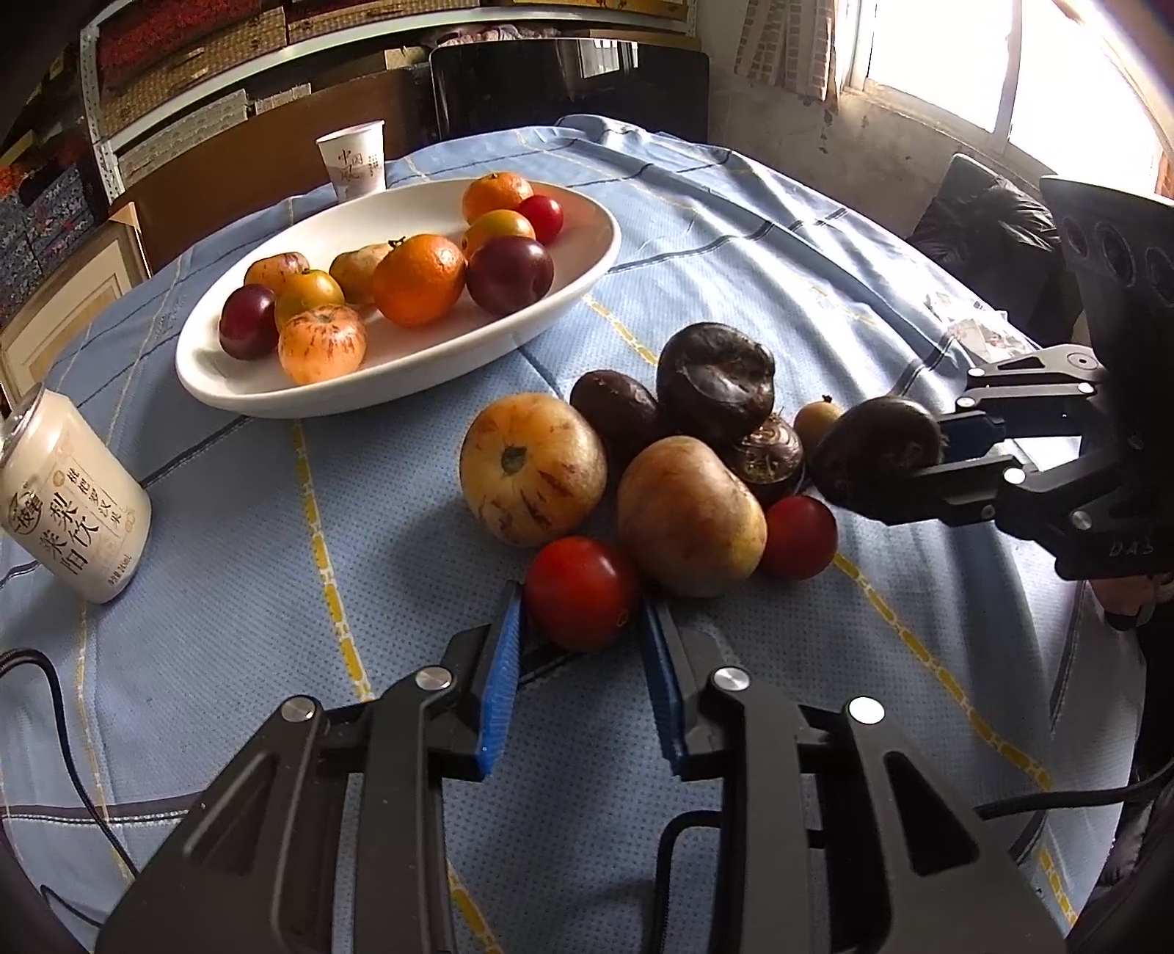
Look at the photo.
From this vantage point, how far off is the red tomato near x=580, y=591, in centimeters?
10.8
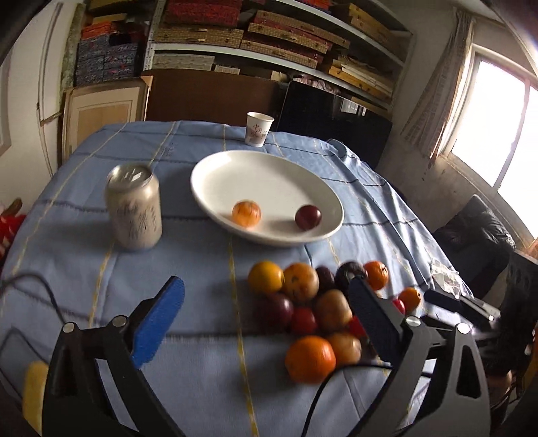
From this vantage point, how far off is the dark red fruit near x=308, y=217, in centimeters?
29.3
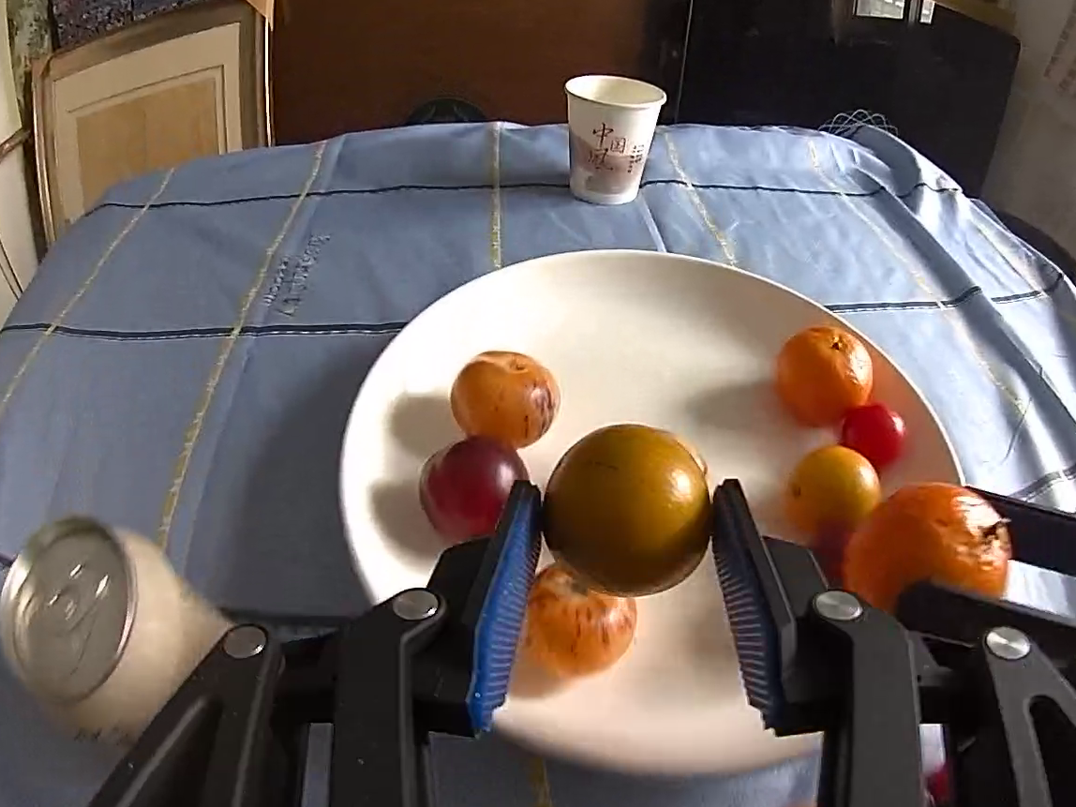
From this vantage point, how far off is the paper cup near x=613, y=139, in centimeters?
38.5
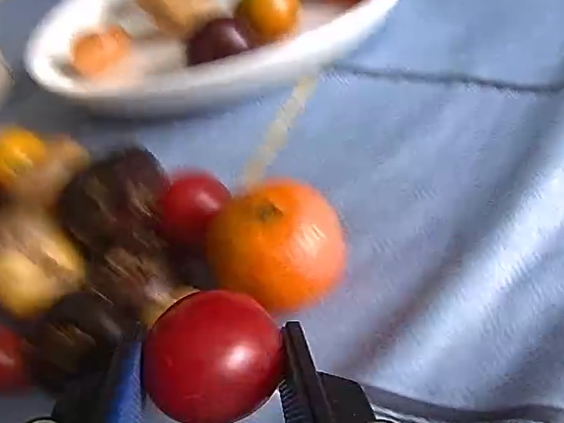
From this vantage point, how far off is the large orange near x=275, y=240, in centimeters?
15.6
